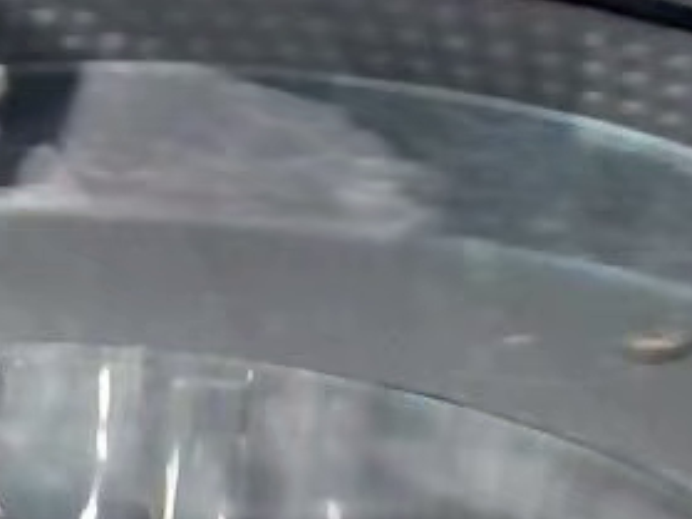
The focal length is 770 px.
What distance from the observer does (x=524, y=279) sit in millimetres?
149

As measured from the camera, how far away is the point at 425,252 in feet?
0.47

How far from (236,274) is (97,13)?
0.199 feet

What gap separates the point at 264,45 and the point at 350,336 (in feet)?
0.23

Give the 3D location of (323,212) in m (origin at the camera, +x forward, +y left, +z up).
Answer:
(0.135, 0.004, 0.008)

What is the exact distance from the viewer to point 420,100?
12.0 centimetres

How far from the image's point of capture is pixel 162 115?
0.392 ft

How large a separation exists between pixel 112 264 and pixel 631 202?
91 mm

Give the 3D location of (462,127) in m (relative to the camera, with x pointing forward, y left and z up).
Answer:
(0.124, -0.017, 0.020)

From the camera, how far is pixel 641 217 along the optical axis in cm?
13.9

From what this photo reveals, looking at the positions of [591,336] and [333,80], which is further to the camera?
[591,336]

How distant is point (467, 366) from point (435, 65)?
75 mm

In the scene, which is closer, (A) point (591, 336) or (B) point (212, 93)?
(B) point (212, 93)

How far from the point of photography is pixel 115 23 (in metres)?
0.10

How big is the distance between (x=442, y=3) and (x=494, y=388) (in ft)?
0.32

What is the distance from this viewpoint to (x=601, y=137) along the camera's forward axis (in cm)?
12.9

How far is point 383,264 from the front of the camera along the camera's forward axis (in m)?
0.14

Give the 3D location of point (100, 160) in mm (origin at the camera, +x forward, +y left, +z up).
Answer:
(125, 41, 17)

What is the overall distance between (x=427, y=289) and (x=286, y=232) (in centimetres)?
3.0

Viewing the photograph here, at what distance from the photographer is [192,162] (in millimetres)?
126
